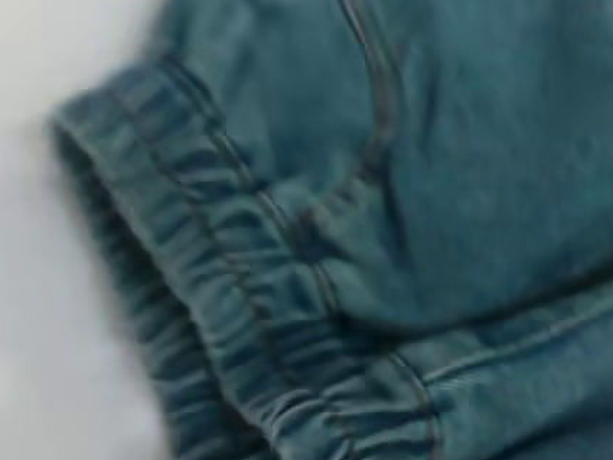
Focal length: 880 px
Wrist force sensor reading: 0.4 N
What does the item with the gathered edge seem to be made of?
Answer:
It seems to be made of denim fabric.
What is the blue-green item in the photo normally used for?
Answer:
Wearing as clothing
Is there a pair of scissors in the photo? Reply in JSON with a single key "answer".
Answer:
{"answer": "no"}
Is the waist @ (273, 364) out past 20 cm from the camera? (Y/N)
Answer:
Y.
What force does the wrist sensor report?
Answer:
0.4 N
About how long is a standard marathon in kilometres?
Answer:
About 42 km
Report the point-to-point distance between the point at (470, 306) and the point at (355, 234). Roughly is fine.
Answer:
Approx. 4 cm.
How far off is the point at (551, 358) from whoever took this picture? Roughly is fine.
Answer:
Approx. 27 cm.
